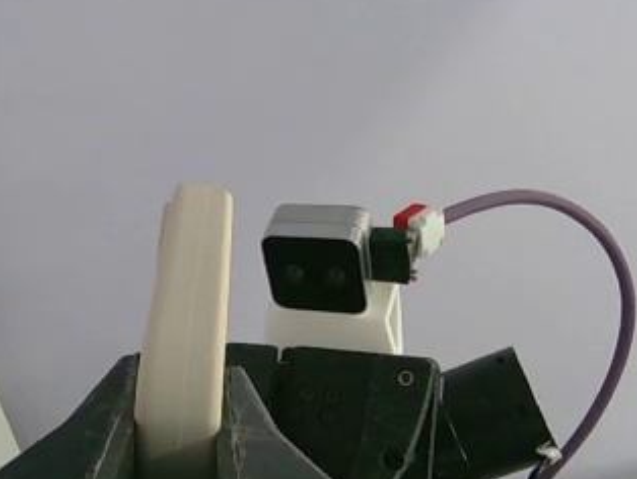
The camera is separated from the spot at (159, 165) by 81.9 centimeters.
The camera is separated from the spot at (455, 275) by 90.4 centimeters.
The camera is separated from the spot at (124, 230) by 82.8 centimeters.
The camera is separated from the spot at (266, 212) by 85.0 centimeters.
